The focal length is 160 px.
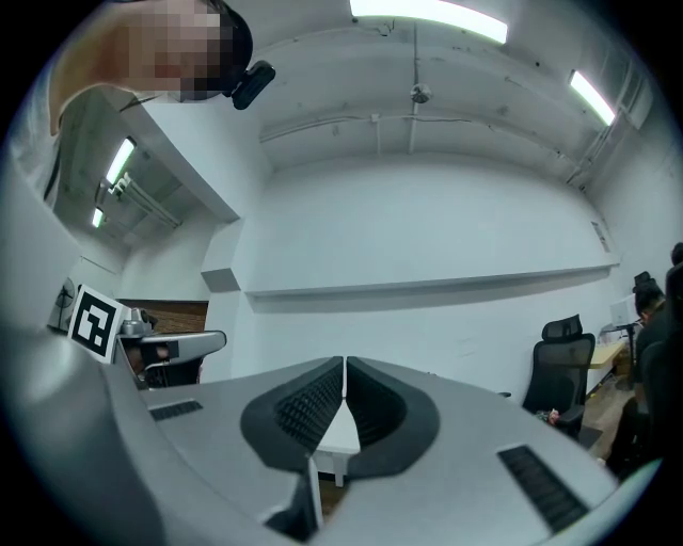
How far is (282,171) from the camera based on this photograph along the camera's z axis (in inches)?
71.21

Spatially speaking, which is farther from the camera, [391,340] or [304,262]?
[304,262]

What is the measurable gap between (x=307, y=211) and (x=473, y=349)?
176.6 centimetres

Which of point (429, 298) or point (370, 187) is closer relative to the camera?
point (429, 298)

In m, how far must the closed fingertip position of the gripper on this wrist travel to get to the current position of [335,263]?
1.063

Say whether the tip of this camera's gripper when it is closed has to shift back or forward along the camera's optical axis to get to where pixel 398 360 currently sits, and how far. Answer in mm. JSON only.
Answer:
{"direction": "forward", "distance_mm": 891}

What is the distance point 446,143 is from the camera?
1.423 m

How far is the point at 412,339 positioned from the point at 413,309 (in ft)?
0.700

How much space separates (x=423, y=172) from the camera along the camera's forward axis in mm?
1409

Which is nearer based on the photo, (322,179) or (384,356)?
(384,356)

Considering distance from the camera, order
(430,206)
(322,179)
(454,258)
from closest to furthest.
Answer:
(454,258), (430,206), (322,179)

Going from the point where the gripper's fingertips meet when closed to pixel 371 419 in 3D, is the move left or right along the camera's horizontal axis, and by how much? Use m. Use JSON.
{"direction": "right", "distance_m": 0.022}

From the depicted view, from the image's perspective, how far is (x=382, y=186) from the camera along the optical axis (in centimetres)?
139.8

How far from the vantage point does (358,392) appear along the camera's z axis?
0.279ft

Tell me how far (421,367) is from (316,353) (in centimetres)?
74.4

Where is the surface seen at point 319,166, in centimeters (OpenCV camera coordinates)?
(-29.0, -131.5, 169.4)

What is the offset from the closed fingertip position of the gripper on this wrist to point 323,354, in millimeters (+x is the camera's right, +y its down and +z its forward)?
(-138, 510, 989)

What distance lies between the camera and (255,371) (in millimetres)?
1115

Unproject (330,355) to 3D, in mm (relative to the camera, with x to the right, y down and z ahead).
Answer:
(-98, 566, 1086)

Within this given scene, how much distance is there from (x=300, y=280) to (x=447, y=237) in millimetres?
1164

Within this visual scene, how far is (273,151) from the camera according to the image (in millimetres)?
1621

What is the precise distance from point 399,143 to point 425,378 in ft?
7.416

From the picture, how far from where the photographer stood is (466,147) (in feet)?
4.605

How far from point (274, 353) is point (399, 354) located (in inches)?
37.07

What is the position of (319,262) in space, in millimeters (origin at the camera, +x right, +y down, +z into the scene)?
(-180, -104, 1184)

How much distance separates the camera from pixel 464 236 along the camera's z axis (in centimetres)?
107.3

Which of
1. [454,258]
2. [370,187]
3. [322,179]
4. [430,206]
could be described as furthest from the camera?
[322,179]
